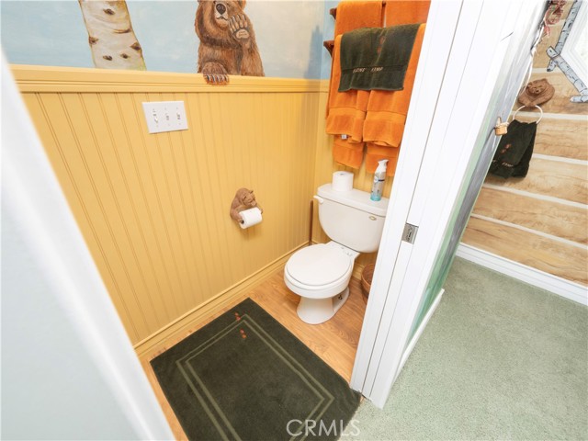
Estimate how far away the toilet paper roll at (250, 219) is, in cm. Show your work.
Edge pixels: (239, 224), (262, 217)
True size: about 13.8 cm
Apparent size = sqrt((262 - 239)^2 + (224 - 217)^2) = 24 px
Focal length: about 250 px
Depth = focal length * true size / apparent size = 250 * 13.8 / 24 = 143.8 cm
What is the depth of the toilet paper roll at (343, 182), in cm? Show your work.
Edge pixels: (331, 181), (353, 181)
True size: about 13.5 cm
Apparent size = 353 - 331 = 22 px
Depth = focal length * true size / apparent size = 250 * 13.5 / 22 = 153.4 cm
